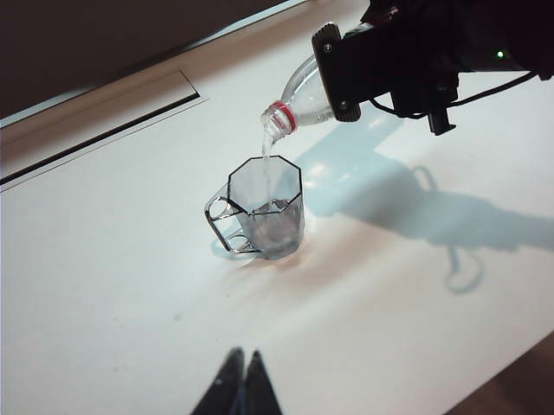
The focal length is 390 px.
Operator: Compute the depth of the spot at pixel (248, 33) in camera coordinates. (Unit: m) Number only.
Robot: 0.758
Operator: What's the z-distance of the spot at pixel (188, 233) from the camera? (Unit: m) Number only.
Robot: 0.501
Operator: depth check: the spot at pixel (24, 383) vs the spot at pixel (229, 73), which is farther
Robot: spot at pixel (229, 73)
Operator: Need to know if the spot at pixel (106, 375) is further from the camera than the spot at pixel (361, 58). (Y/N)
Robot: Y
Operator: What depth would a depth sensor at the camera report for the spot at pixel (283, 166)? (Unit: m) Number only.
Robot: 0.422
